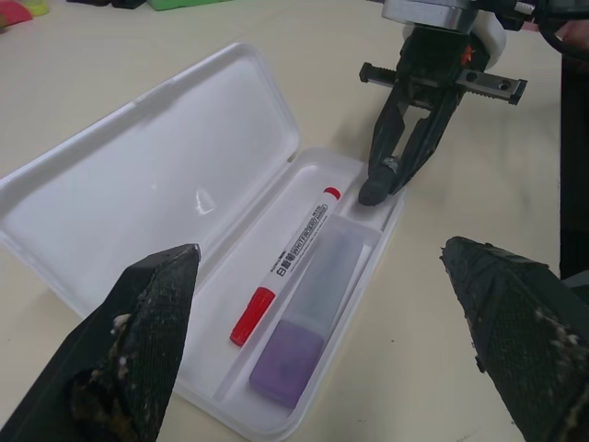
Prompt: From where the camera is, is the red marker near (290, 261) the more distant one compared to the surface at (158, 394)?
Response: Yes.

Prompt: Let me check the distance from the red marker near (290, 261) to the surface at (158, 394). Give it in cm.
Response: 15.4 cm.

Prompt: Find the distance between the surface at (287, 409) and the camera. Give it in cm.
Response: 17.0 cm.

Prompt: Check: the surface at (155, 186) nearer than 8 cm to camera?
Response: No.

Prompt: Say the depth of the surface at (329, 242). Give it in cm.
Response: 23.5 cm.

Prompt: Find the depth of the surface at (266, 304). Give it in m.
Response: 0.201 m.

